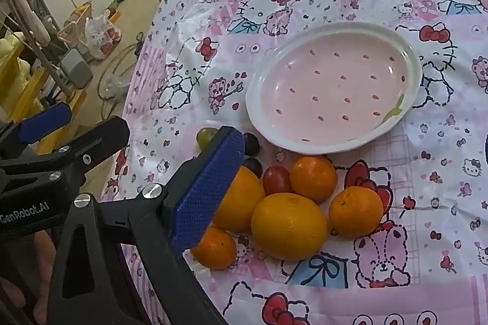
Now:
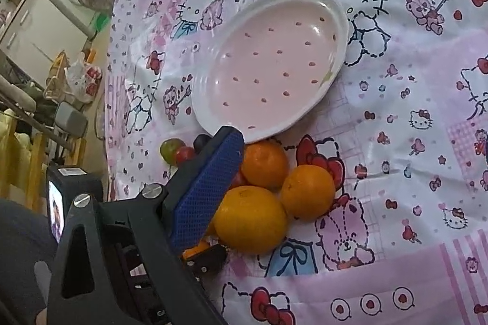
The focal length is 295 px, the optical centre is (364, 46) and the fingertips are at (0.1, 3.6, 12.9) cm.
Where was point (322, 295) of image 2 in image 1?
[347, 309]
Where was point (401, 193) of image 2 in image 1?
[446, 228]
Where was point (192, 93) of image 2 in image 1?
[244, 91]
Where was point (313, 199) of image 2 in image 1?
[364, 219]
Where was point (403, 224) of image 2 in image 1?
[443, 255]
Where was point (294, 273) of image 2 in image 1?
[322, 285]
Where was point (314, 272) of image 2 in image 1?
[343, 287]
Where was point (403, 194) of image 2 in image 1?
[447, 228]
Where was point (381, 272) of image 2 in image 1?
[412, 295]
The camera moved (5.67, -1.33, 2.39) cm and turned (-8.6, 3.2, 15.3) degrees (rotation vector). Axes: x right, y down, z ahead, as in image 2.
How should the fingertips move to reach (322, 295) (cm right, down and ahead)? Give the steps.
Match in image 1: (347, 309)
Lens distortion: too large to triangulate
Depth by eye ≈ 15.3 cm
Right of the camera ≈ -3.0 cm
Down from the camera ≈ 17.9 cm
From the fingertips = (right, down, depth) − fingertips = (-3.0, 17.9, 15.3) − (0.1, 3.6, 12.9) = (-3.1, 14.3, 2.4) cm
Would closing now pinch that exact spot? no
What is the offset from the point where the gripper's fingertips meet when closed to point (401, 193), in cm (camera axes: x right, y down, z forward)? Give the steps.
Match in image 1: (446, 228)
Lens distortion: too large to triangulate
Depth by eye ≈ 19.0 cm
Right of the camera ≈ 2.7 cm
Down from the camera ≈ 10.5 cm
From the fingertips = (right, down, depth) − fingertips = (2.7, 10.5, 19.0) − (0.1, 3.6, 12.9) = (2.6, 6.9, 6.1) cm
Would closing now pinch that exact spot? no
